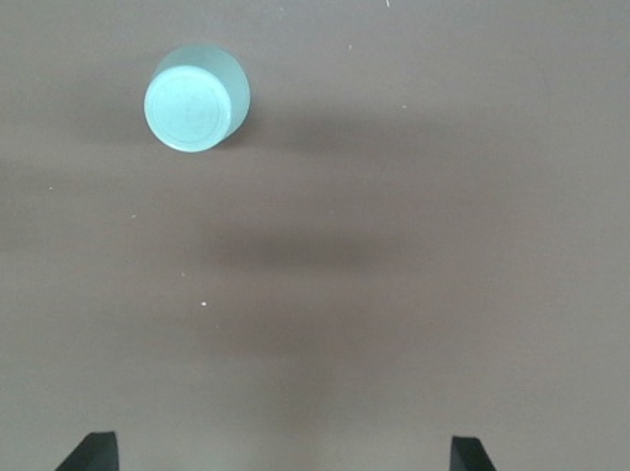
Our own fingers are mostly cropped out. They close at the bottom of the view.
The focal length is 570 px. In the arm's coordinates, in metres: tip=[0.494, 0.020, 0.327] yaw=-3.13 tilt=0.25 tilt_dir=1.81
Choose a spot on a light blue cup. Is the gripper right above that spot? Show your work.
Light blue cup: pixel (198, 98)
Where the gripper would land: (285, 177)
Gap right in the picture ~ -0.054 m
Gap up in the picture ~ 0.075 m
Picture right, in the arm's axes = (cos(yaw), sin(yaw)) = (cos(-3.13), sin(-3.13)) = (-1.000, -0.012)
Picture up, in the arm's axes = (-sin(yaw), cos(yaw)) = (0.012, -1.000)
Move = gap right * picture right + gap up * picture up = -0.054 * (-1.000, -0.012) + 0.075 * (0.012, -1.000) = (0.055, -0.074) m
New position = tip + move = (0.494, 0.020) + (0.055, -0.074) = (0.549, -0.054) m
Length of the move = sqrt(0.055**2 + (-0.074)**2) = 0.092 m
Lined up (within 0.02 m)? 0.092 >= 0.02, so no
